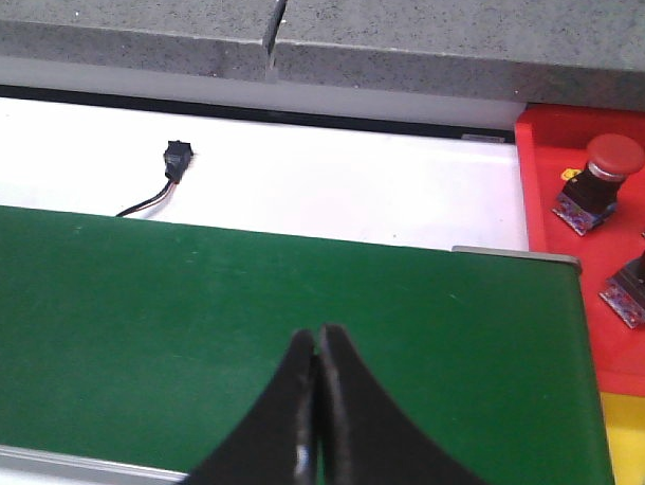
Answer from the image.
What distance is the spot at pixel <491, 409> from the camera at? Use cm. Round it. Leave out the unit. 28
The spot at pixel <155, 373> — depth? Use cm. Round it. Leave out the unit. 29
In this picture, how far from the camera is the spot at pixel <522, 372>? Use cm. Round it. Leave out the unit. 29
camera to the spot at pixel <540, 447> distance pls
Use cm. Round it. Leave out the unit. 27
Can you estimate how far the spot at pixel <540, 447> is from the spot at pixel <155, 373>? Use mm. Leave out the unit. 203
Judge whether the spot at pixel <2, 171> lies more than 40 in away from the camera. No.
